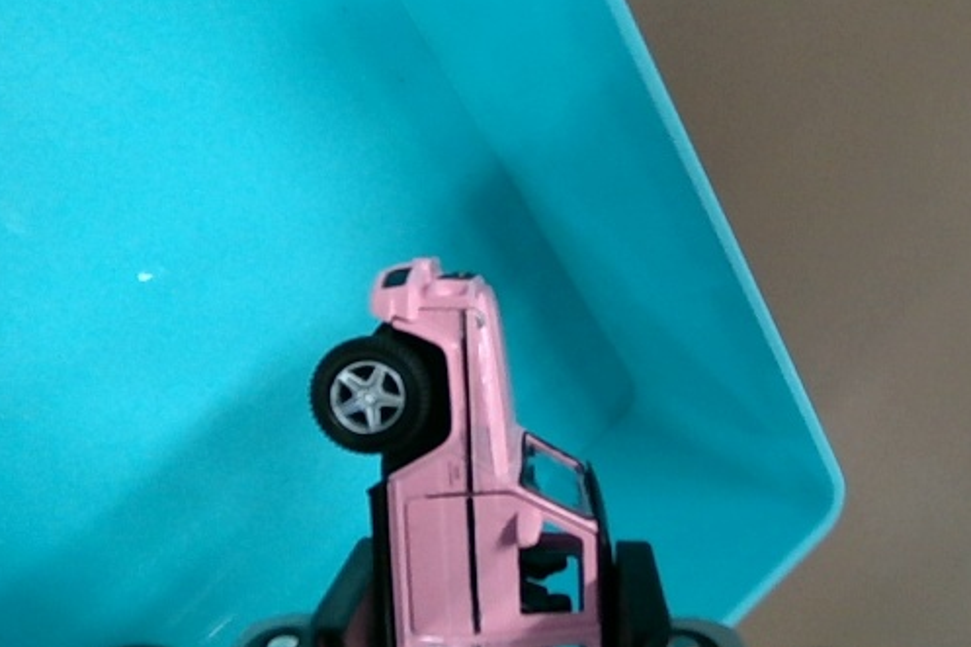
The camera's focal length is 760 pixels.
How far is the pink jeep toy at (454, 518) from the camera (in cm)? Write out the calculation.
Actual size ≈ 4.2 cm
Edge pixels: (375, 536), (596, 487)
Apparent size = √((596 - 375)² + (536 - 487)²) = 226 px
Depth = focal length · actual size / apparent size = 760 · 4.2 / 226 = 14.1 cm
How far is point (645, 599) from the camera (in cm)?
13.1
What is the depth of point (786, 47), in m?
0.314
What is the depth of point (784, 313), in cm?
34.8
